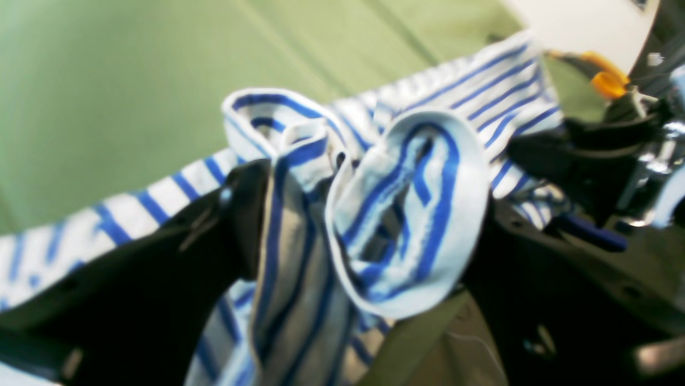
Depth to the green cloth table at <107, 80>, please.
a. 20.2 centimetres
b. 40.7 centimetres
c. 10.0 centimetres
a
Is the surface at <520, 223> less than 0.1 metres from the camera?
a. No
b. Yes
b
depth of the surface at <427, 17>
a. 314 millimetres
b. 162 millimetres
a
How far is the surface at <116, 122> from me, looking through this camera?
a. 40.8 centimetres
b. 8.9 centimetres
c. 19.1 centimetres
c
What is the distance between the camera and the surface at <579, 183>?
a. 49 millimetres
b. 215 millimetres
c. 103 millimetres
b
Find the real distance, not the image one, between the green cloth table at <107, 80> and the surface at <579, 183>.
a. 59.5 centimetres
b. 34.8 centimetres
b
